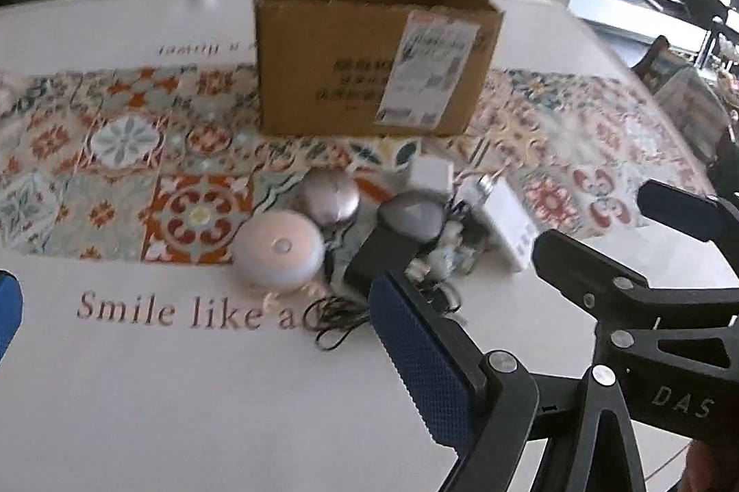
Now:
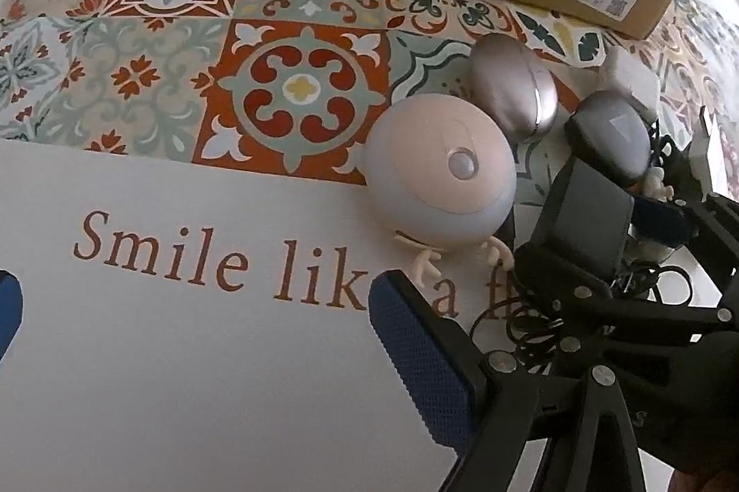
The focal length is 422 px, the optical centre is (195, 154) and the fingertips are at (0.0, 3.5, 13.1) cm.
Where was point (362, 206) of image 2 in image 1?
[234, 275]
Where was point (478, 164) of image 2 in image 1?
[292, 245]
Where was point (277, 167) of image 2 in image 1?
[187, 260]
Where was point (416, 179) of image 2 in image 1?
[257, 257]
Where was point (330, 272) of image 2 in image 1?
[219, 310]
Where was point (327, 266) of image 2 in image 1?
[217, 307]
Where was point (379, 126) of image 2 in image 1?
[238, 232]
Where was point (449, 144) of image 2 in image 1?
[275, 237]
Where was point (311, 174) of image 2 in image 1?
[206, 262]
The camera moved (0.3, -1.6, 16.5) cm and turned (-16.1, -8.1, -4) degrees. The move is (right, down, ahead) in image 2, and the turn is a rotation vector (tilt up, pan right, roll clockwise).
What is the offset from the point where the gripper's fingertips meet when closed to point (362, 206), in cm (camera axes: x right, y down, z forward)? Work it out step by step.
Match in image 1: (234, 275)
Lens distortion: too large to triangulate
Depth by eye ≈ 17.7 cm
Right of the camera ≈ 7.5 cm
Down from the camera ≈ 2.3 cm
From the fingertips = (right, down, depth) - fingertips = (7.5, 2.3, 17.7) - (0.0, 3.5, 13.1) = (7.5, -1.2, 4.6) cm
Would closing now pinch that exact spot? no
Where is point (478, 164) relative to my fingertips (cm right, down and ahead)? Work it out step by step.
Match in image 1: (292, 245)
Lens distortion: too large to triangulate
Depth by eye ≈ 13.9 cm
Right of the camera ≈ 11.1 cm
Down from the camera ≈ 0.4 cm
From the fingertips = (right, down, depth) - fingertips = (11.1, 0.4, 13.9) - (0.0, 3.5, 13.1) = (11.1, -3.1, 0.8) cm
Would closing now pinch that exact spot? no
